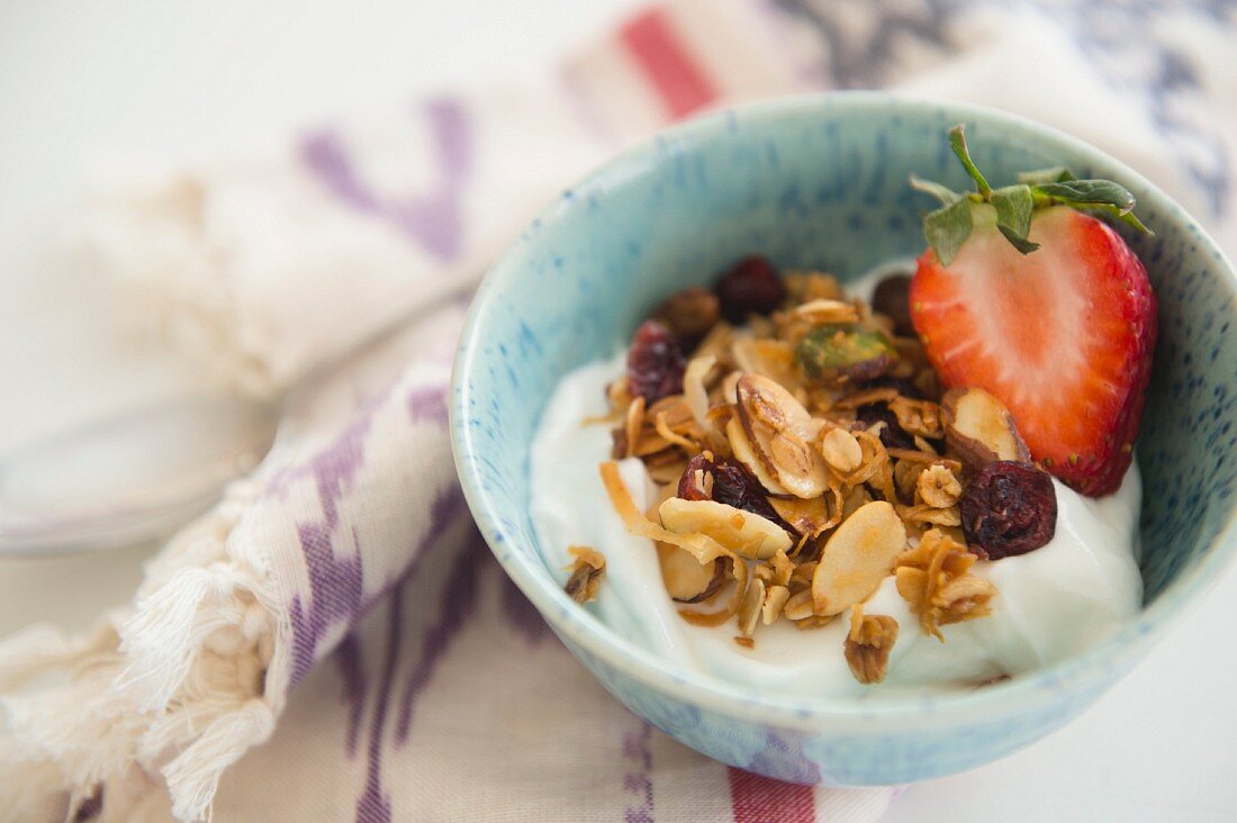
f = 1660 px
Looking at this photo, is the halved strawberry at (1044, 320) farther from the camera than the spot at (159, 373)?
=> no
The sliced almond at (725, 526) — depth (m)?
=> 0.209 m
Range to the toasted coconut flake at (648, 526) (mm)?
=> 214 mm
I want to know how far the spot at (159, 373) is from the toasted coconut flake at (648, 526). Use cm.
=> 11.1 cm
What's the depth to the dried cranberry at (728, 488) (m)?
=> 0.215 m
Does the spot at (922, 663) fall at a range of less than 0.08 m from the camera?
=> no
